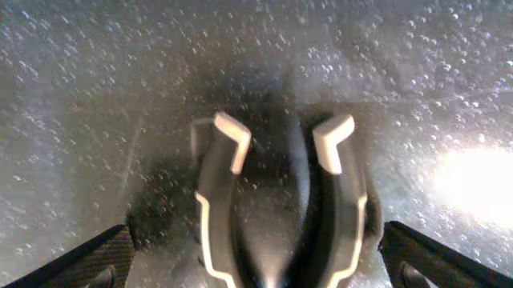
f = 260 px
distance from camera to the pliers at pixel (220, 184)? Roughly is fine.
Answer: Approx. 0.08 metres.
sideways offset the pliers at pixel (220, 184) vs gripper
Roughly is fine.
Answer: Left: 0.01 metres.
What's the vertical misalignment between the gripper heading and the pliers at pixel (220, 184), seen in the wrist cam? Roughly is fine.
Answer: Up: 0.03 metres.
